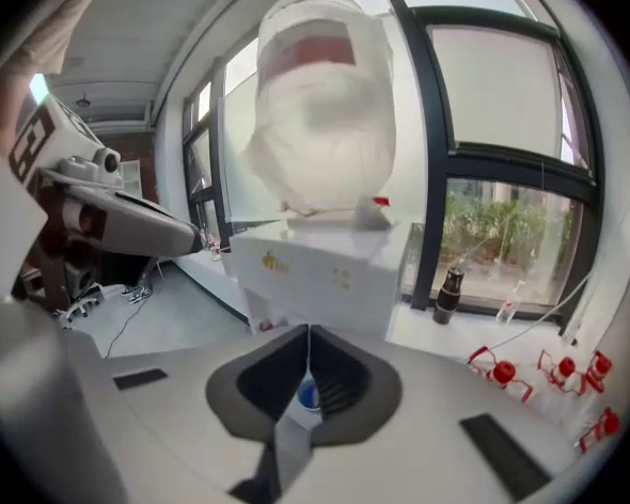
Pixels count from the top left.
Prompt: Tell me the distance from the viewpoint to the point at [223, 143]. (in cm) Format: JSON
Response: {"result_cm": 123.0}

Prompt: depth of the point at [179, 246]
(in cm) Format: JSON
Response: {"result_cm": 9.7}

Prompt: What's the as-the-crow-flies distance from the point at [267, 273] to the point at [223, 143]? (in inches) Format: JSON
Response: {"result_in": 65.8}

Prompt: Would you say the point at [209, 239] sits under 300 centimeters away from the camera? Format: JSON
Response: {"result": true}

